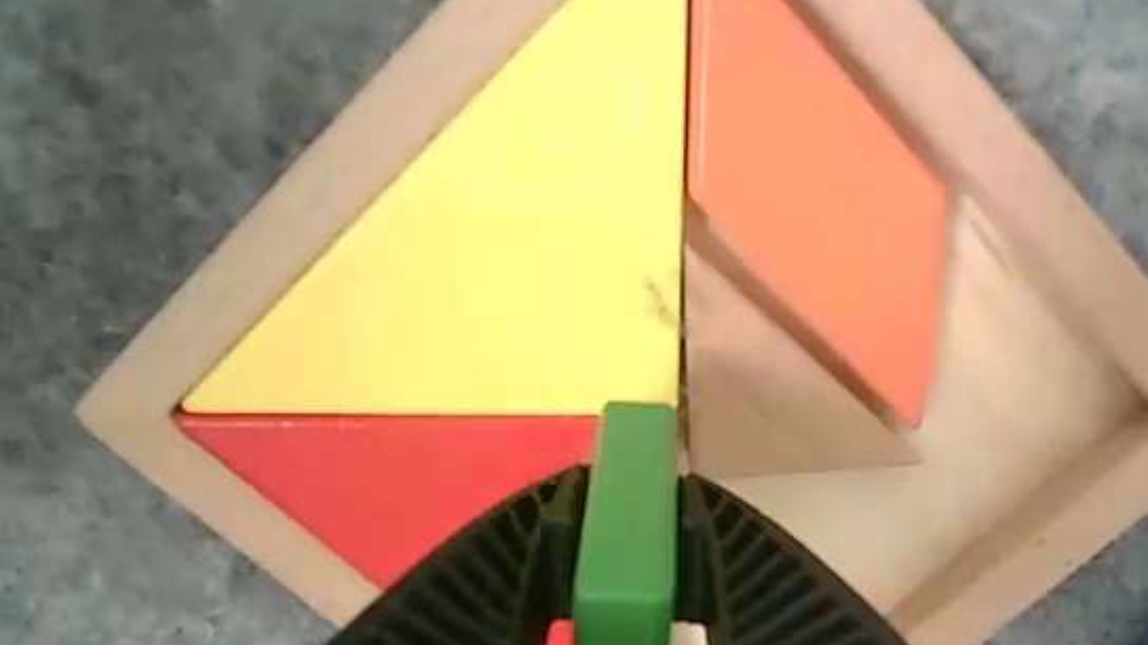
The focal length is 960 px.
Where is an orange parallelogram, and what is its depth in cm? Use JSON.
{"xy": [811, 192], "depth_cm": 14.1}
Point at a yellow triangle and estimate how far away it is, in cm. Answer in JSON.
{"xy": [494, 256], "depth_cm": 13.9}
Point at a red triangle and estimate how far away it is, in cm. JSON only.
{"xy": [357, 475], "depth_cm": 14.7}
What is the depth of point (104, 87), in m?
0.14
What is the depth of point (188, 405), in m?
0.14
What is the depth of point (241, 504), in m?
0.15
